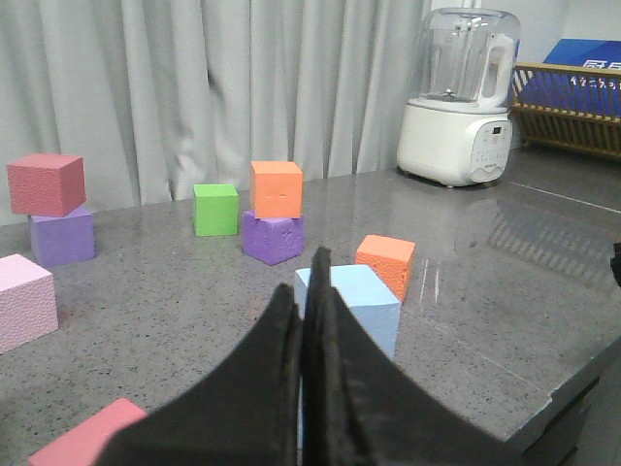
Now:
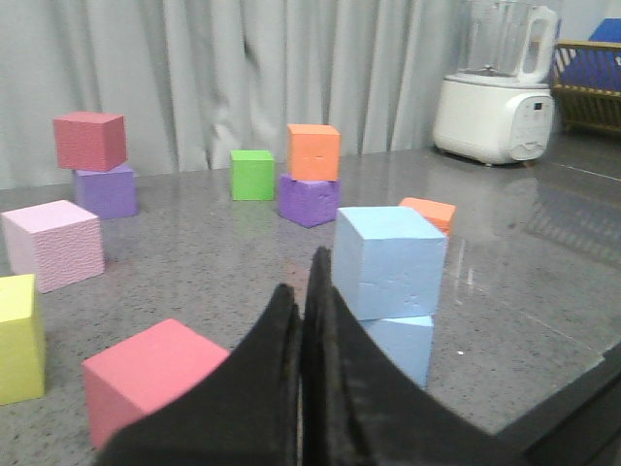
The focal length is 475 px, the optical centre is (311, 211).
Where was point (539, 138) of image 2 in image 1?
[499, 160]
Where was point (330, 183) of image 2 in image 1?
[293, 221]
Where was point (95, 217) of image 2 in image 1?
[49, 274]
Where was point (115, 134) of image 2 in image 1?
[73, 177]
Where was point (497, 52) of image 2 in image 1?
[457, 78]
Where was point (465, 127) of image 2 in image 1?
[427, 151]
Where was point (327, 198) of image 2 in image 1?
[290, 235]
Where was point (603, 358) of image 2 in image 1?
[551, 399]
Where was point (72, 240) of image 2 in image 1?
[24, 299]
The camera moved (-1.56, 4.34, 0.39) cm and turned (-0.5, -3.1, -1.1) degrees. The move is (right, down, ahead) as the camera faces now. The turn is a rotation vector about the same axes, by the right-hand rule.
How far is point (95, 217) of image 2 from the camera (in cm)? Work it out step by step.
In image 1: (49, 274)
Lens distortion: small
Without the rotation = (49, 274) rotated by (0.5, 3.1, 1.1) degrees = (81, 263)
Shift in y = 263 - 217 = 46 px
Pixels from centre = 263 - 211 = 52 px
Depth = (focal length * move down - pixels from centre * move ahead) / shift = (475 * 4.34 - 52 * 0.39) / 46 = (2061.5 - 20.28) / 46 = 2041.22 / 46 = 44.4 cm
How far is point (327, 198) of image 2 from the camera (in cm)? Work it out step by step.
In image 1: (290, 235)
Lens distortion: small
Without the rotation = (290, 235) rotated by (0.5, 3.1, 1.1) degrees = (315, 231)
Shift in y = 231 - 198 = 33 px
Pixels from centre = 231 - 211 = 20 px
Depth = (focal length * move down - pixels from centre * move ahead) / shift = (475 * 4.34 - 20 * 0.39) / 33 = (2061.5 - 7.8) / 33 = 2053.7 / 33 = 62.2 cm
